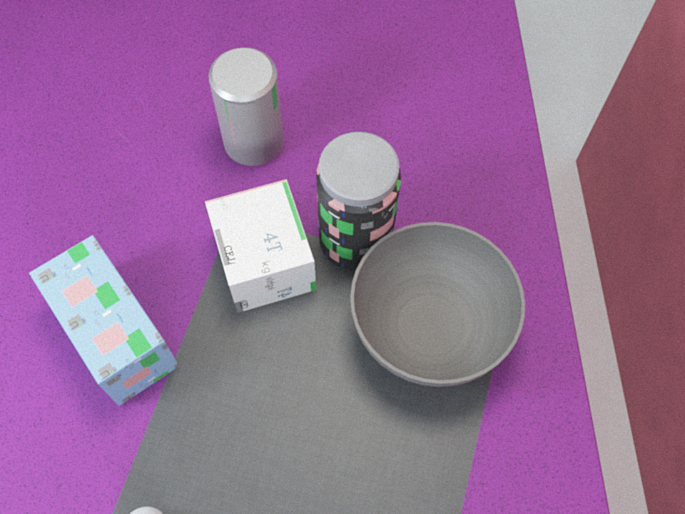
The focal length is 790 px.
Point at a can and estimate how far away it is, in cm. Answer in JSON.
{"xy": [247, 105], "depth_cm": 76.3}
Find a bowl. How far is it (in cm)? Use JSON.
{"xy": [437, 304], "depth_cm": 79.1}
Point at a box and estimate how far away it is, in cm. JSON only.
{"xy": [262, 245], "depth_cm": 74.6}
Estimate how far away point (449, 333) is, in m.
0.778
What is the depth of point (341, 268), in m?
0.812
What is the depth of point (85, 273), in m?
0.728
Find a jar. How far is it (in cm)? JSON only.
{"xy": [356, 196], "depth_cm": 68.0}
